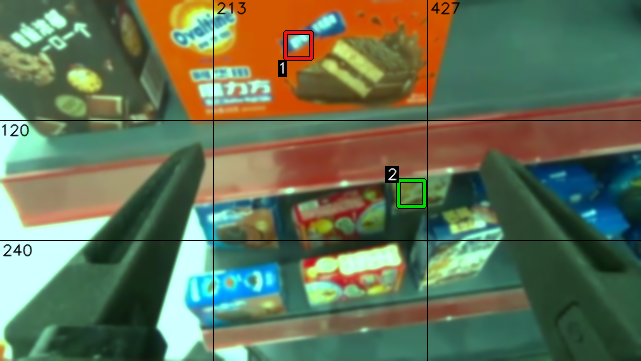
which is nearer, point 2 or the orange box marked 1 The orange box marked 1
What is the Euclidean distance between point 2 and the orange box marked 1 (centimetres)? 48.4 cm
